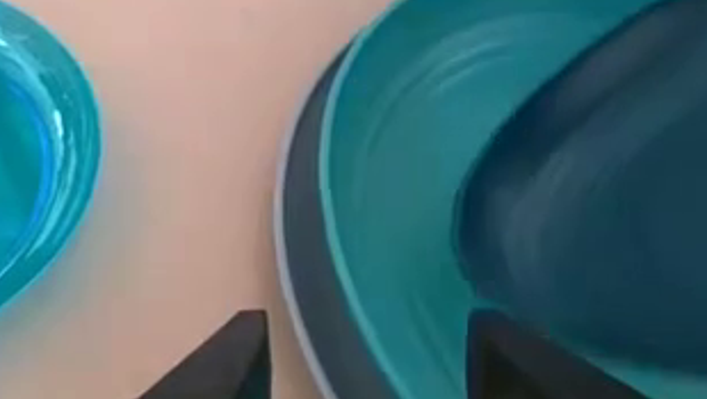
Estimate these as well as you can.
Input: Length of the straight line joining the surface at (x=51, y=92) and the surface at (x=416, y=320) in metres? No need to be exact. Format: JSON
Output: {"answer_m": 0.14}
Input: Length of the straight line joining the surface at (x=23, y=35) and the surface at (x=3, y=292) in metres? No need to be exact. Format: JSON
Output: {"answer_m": 0.10}
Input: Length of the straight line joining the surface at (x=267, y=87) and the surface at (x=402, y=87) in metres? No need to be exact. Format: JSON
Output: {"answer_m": 0.05}
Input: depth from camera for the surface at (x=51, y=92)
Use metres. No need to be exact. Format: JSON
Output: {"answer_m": 0.25}
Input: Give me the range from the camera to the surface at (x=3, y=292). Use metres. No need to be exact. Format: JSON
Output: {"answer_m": 0.20}
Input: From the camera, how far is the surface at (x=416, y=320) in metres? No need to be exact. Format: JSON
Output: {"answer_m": 0.23}
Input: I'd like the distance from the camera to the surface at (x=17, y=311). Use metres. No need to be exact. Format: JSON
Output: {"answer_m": 0.21}
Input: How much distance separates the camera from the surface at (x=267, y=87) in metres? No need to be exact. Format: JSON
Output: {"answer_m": 0.28}
